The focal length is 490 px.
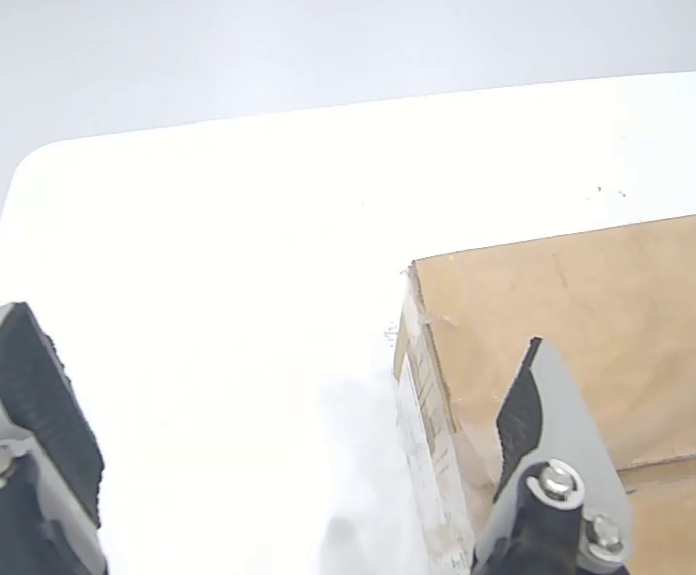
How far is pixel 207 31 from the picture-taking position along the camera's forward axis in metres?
1.59

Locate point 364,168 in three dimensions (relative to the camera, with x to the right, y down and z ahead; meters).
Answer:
(0.016, -0.121, 0.509)

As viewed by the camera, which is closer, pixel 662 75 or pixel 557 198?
pixel 557 198

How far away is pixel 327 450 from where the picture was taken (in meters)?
0.37

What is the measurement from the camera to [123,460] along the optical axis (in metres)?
0.36

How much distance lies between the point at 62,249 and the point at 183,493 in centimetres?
28.3

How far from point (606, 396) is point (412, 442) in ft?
0.44

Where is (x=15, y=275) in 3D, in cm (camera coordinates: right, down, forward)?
(-33.6, -1.3, 45.1)

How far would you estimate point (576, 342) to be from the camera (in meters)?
0.24

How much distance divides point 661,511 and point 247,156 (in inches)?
18.01

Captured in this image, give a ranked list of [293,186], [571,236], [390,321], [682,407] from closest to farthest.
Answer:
1. [682,407]
2. [571,236]
3. [390,321]
4. [293,186]

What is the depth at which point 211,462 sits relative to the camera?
36.4cm

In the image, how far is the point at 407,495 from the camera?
35.5 centimetres

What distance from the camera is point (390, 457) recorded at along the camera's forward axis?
0.37m

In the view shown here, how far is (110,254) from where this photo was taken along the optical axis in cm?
46.1

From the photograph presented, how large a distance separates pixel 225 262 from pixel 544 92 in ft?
1.27

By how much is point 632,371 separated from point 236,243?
342 mm

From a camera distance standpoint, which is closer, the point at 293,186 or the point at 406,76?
the point at 293,186

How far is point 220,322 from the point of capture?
16.72 inches

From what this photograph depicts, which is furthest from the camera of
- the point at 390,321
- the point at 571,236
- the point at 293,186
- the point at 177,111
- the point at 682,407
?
the point at 177,111

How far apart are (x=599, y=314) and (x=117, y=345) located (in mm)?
369

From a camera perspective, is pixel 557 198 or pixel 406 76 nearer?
pixel 557 198

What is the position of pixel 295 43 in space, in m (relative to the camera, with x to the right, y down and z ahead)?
(-0.166, -0.774, 1.559)
